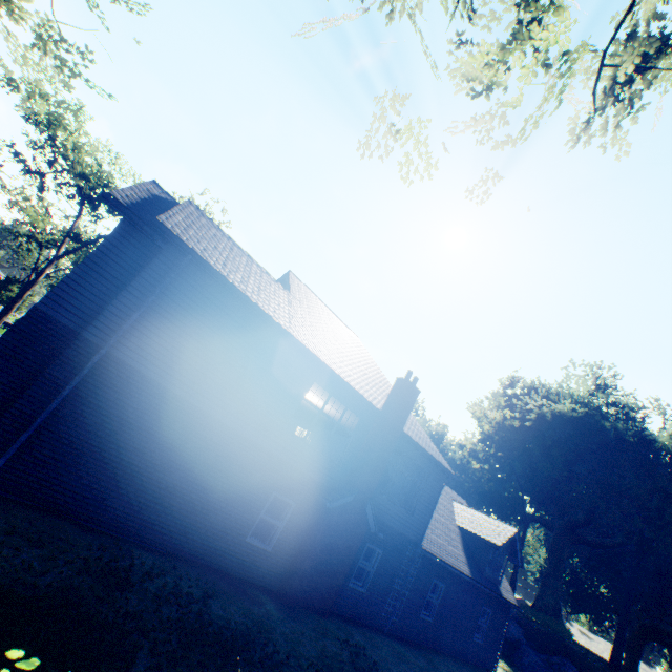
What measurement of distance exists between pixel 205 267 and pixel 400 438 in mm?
10301

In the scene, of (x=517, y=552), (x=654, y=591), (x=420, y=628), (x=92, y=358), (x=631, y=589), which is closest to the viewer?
(x=92, y=358)

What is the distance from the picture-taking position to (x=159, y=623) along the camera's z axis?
21.0ft

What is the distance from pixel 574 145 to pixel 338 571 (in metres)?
13.5

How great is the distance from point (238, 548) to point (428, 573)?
9.80 m

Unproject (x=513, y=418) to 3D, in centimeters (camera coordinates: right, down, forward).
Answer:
(2397, 1110, 4525)

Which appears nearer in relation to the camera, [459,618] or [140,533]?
[140,533]

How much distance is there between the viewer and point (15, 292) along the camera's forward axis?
4850 centimetres

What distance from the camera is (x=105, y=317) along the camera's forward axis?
8.43 metres

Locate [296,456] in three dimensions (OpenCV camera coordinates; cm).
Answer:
(-135, 411, 1148)

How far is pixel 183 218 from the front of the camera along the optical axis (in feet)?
34.0

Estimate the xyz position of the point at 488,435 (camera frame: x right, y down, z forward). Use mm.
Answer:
(22337, 14507, 49125)

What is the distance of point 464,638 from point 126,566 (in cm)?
1778

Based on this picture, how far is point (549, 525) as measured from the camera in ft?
144

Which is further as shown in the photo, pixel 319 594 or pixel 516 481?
pixel 516 481

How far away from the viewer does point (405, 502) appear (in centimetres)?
1647

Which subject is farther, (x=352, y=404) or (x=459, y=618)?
(x=459, y=618)

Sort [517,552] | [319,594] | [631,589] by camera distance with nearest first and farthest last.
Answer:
[319,594] → [517,552] → [631,589]

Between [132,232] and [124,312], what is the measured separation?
7.65 feet

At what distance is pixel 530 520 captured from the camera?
4091 cm

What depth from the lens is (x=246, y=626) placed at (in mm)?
7883

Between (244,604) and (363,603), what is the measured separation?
6538 millimetres

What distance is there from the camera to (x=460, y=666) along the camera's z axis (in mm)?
15367
